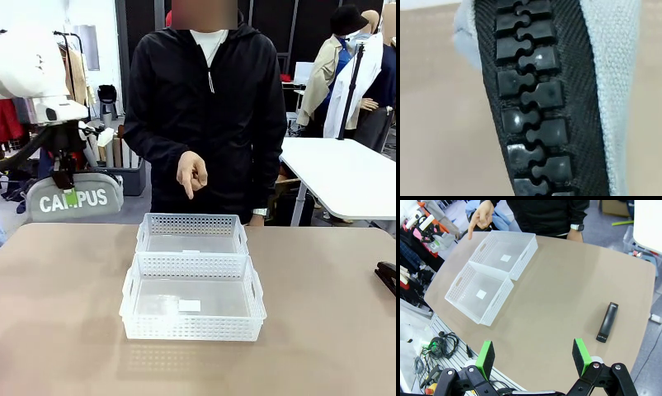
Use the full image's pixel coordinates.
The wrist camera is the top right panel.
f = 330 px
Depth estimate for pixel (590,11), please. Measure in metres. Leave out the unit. 0.076
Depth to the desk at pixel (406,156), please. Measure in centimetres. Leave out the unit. 37.6
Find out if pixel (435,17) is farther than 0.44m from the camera No.
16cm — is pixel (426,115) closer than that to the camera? No.
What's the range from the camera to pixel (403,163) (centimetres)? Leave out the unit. 37.8
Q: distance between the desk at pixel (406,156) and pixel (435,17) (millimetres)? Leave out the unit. 165
